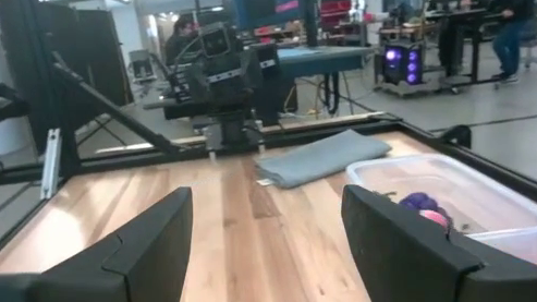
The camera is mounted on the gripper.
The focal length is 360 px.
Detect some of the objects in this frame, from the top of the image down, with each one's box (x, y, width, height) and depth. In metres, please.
- standing desk: [425, 9, 77, 79], 4.079 m
- gray cloth: [256, 130, 135, 59], 0.638 m
- purple toy: [399, 192, 54, 36], 0.398 m

